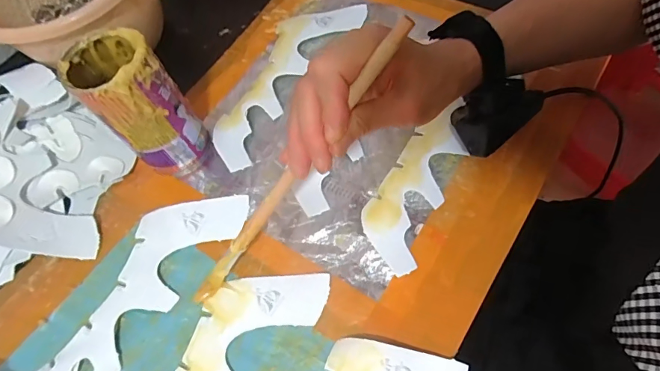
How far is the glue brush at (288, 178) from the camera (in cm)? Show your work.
Edges: (409, 20), (198, 303)
True span across the view ≈ 23.6 cm
Apparent span = √((409 − 198)² + (303 − 20)²) = 353 px
Focal length ≈ 430 px
Depth = focal length × true span / apparent span = 430 × 23.6 / 353 = 28.7 cm
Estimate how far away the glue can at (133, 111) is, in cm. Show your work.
Edges: (81, 40), (202, 161)
True span across the view ≈ 14.6 cm
Apparent span = √((202 − 81)² + (161 − 40)²) = 171 px
Depth = focal length × true span / apparent span = 430 × 14.6 / 171 = 36.7 cm
